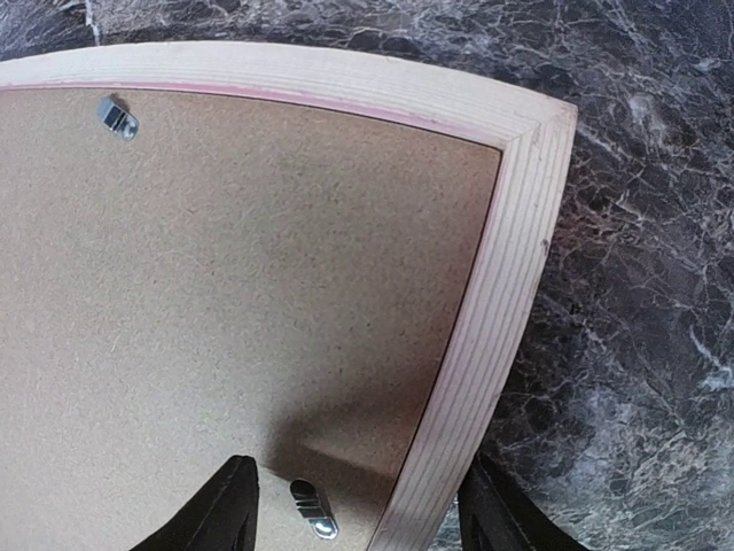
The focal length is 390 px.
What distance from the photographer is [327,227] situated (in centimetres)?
10.5

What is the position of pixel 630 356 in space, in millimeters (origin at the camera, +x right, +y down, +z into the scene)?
(77, 23, 91)

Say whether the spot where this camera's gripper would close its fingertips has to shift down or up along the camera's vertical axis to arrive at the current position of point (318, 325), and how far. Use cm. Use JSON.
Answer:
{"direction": "up", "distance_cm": 3.8}

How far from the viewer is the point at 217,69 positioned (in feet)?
0.346

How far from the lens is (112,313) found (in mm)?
119

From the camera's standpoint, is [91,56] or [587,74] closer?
[587,74]

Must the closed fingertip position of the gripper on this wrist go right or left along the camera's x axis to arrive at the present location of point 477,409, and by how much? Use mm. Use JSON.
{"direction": "right", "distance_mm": 32}

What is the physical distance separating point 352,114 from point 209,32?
6.7 centimetres

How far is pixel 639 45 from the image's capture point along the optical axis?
0.084 meters

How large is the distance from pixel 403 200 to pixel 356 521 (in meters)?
0.098

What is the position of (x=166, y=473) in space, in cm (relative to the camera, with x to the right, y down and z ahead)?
(-6.8, 7.1, 11.8)

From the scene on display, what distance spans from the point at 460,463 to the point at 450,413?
0.016 metres

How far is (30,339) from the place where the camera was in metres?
0.131

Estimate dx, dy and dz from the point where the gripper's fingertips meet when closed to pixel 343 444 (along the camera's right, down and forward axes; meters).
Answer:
(-0.004, -0.003, 0.014)

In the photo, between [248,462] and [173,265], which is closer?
[248,462]

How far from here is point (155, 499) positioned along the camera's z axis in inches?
4.69

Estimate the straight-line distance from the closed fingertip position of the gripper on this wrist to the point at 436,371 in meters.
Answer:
0.035

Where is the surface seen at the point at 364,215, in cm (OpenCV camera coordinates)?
(0.2, -1.6, 10.4)

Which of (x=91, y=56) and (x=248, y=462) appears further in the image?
(x=91, y=56)

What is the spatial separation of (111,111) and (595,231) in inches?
6.35

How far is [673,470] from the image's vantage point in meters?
0.087

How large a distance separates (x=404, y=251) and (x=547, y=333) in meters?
0.045

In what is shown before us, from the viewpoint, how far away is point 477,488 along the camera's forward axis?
8.3 centimetres

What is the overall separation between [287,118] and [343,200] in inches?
1.17

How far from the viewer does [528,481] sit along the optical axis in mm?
98
